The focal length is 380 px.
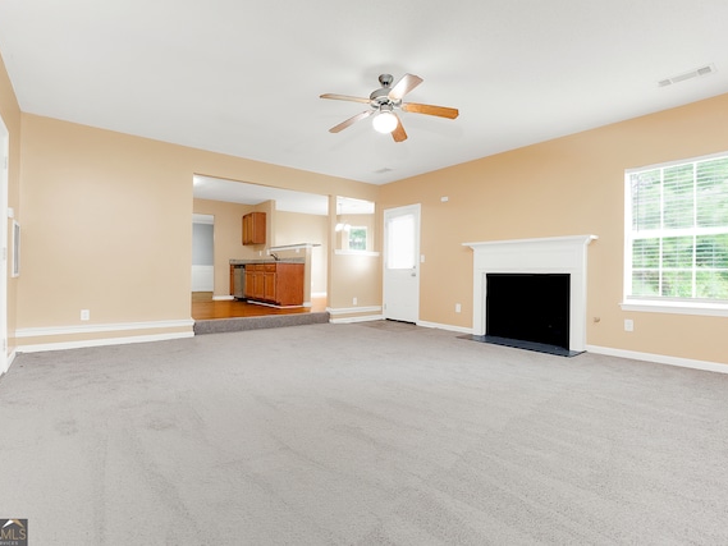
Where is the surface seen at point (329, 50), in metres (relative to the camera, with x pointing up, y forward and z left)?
(1.70, 2.85, 0.27)

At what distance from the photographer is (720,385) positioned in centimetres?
318

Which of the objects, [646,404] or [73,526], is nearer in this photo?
[73,526]

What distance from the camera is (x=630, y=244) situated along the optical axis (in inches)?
166

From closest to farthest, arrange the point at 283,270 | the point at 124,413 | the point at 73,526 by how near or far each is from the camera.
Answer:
1. the point at 73,526
2. the point at 124,413
3. the point at 283,270

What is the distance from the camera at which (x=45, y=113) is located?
13.2 ft

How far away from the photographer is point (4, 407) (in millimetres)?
2416

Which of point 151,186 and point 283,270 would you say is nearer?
point 151,186

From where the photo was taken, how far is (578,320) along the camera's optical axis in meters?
4.50

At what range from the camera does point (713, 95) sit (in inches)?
142

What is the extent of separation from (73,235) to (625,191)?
6.25m

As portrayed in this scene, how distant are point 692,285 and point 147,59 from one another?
5.44 meters

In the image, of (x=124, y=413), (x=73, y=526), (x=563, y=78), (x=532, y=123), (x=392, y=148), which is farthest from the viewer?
(x=392, y=148)

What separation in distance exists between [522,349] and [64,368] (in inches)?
188

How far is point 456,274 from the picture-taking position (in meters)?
5.91

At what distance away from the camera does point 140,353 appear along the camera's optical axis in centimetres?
404

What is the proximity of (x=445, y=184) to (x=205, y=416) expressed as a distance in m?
5.01

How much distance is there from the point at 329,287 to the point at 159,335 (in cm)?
279

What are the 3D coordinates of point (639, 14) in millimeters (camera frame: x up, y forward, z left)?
(1666, 2460, -1770)

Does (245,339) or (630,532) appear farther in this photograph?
(245,339)

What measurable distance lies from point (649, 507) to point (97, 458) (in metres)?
2.46

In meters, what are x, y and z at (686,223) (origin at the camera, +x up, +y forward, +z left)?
(0.51, 3.87, -3.26)

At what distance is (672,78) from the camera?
327 centimetres
